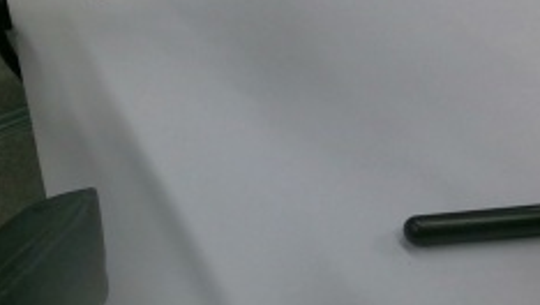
Depth estimate for the spot at pixel <377, 158>, please.
Options: 224.0 centimetres | 23.8 centimetres | 50.3 centimetres | 106.1 centimetres
23.8 centimetres
Which sits in front relative to the camera, the spot at pixel <171, 169> or the spot at pixel <58, 264>?
Options: the spot at pixel <171, 169> | the spot at pixel <58, 264>
the spot at pixel <58, 264>
is the spot at pixel <453, 26> closer than 70 centimetres to the camera
Options: Yes | No
Yes
What is the depth value of the spot at pixel <176, 169>?
Options: 24.5 centimetres | 14.5 centimetres
24.5 centimetres
For this image, determine the depth of the spot at pixel <467, 250>.
Options: 61.5 centimetres | 35.0 centimetres | 19.9 centimetres | 11.3 centimetres
19.9 centimetres
How far away does the spot at pixel <525, 169> sit from the point where this was shot?
Options: 47.8 centimetres | 22.5 centimetres
22.5 centimetres
